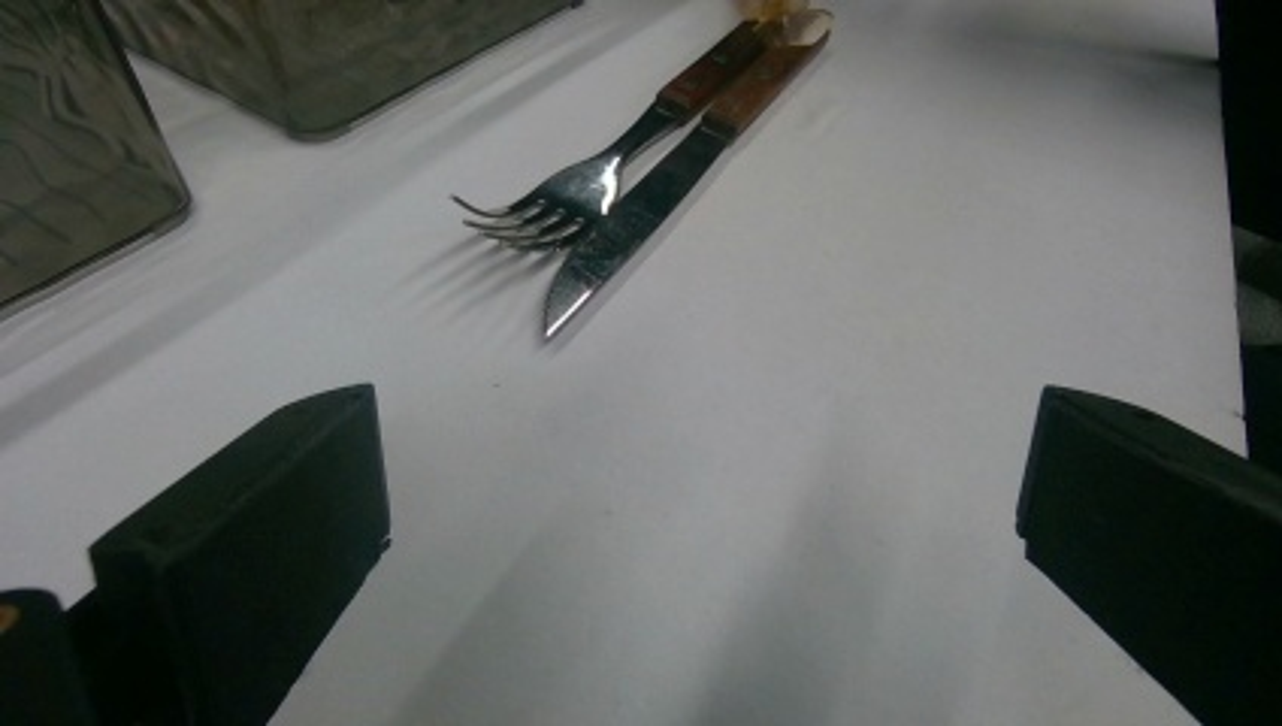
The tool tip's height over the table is 3.4 centimetres.
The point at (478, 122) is 0.0 centimetres above the table.
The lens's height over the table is 12.5 centimetres.
